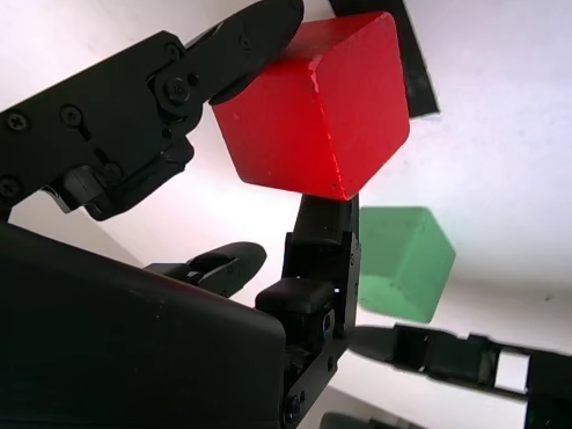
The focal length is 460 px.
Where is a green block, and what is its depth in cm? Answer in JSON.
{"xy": [397, 264], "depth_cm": 24.3}
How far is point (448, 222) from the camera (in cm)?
25.6
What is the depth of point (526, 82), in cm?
16.4
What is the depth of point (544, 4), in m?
0.140
